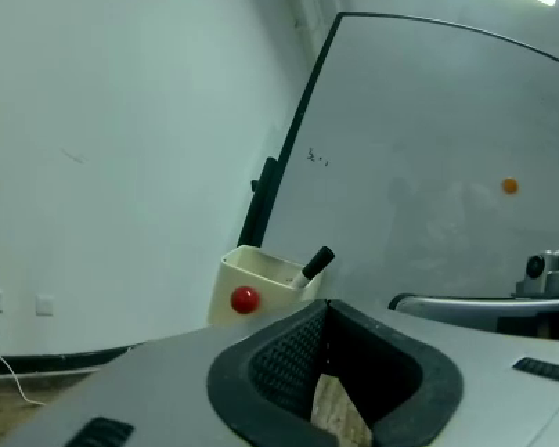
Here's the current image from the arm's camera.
Find out if the spot at (212, 147) is farther than 2.2 m from the camera
Return JSON.
=> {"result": false}
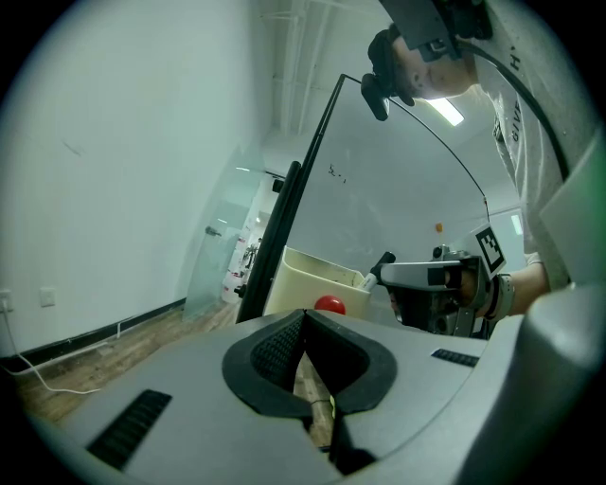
Find out if the spot at (177, 286) is farther than 0.63 m from the camera
Return JSON.
=> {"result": true}
